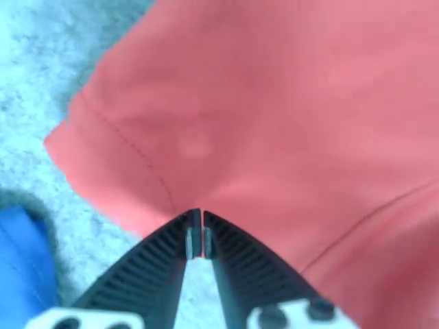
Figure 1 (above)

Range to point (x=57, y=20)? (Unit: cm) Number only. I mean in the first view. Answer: 11.8
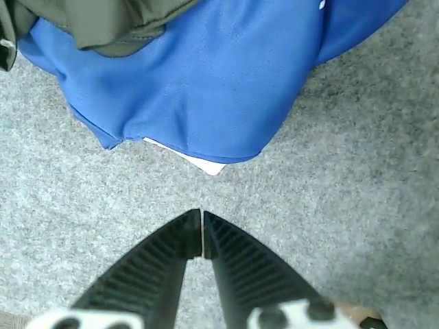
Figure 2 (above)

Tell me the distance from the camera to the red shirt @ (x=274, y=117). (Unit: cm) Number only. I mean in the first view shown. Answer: 12.8
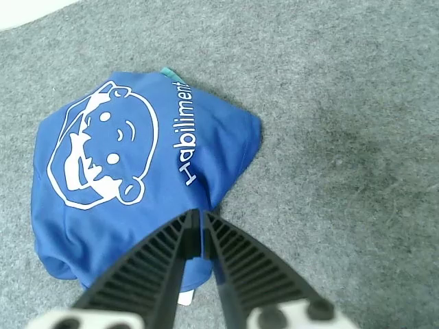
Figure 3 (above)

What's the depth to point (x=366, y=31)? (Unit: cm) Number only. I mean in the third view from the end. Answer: 12.1
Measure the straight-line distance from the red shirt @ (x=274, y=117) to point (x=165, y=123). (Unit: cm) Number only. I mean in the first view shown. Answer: 4.5
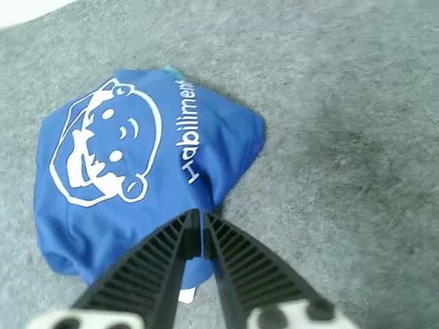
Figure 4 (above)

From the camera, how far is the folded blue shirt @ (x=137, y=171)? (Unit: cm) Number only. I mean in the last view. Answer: 28.5
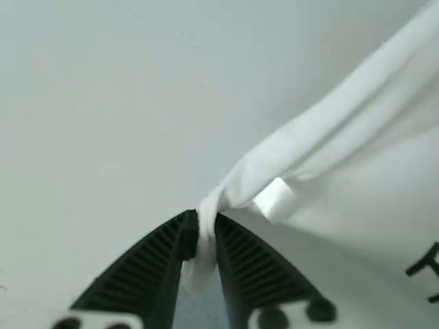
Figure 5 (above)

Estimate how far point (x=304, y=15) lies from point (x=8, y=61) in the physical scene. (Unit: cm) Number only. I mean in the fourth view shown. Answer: 41.9
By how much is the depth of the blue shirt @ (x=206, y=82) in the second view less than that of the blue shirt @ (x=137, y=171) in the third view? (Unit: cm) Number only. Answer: 10.4
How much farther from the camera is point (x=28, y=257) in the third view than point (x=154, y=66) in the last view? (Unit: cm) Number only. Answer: 7.0
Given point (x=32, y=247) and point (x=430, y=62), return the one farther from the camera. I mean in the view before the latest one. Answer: point (x=32, y=247)
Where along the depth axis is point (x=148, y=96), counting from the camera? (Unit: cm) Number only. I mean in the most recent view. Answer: 31.4
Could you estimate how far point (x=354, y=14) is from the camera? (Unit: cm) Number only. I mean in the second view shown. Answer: 16.3
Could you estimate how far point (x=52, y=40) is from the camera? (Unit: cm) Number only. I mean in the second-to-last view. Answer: 44.2
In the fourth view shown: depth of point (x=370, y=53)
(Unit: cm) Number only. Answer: 31.7
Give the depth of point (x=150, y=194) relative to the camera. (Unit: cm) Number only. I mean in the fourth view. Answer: 28.2
